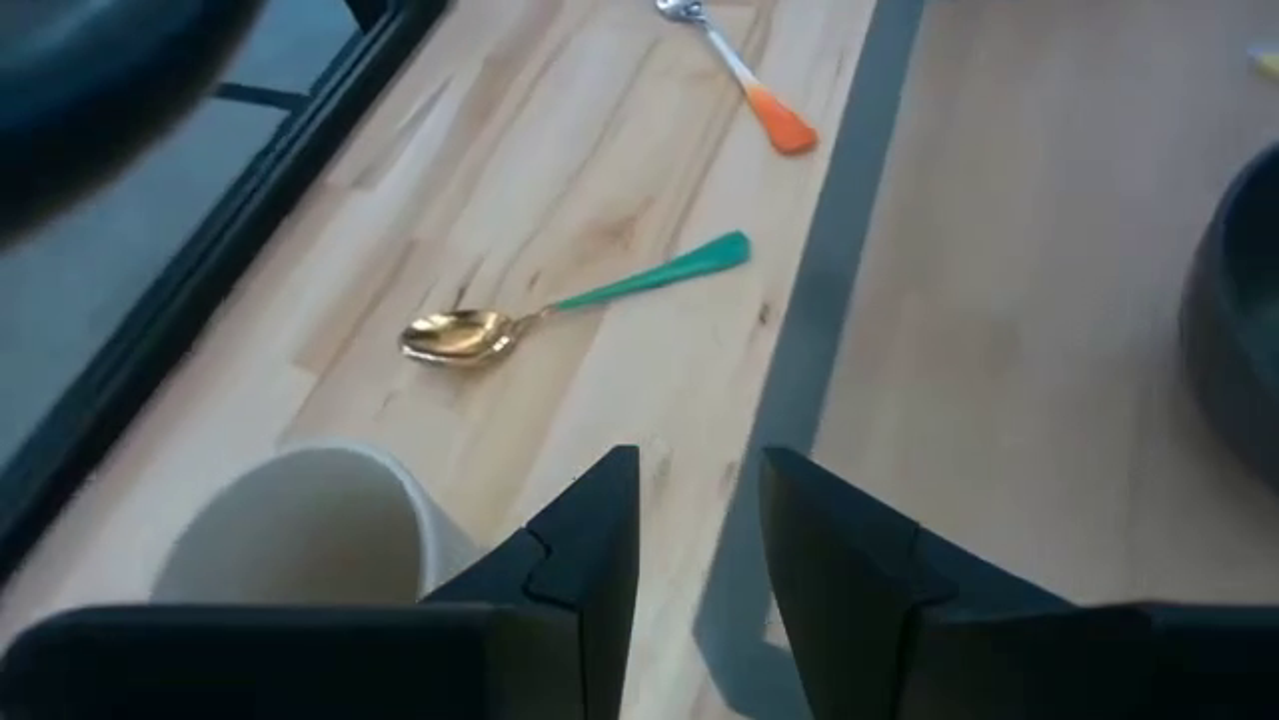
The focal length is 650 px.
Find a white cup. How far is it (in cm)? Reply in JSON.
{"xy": [326, 531], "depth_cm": 19.4}
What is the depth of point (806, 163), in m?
0.329
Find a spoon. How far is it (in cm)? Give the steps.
Location: (464, 339)
Opposite edges: (404, 354), (746, 261)
Apparent size = sqrt((746 - 404)**2 + (354 - 261)**2) = 354 px
Actual size ~ 17.3 cm
Depth = focal length * actual size / apparent size = 650 * 17.3 / 354 = 31.8 cm
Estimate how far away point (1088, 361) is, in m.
0.252
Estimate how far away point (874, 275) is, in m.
0.290
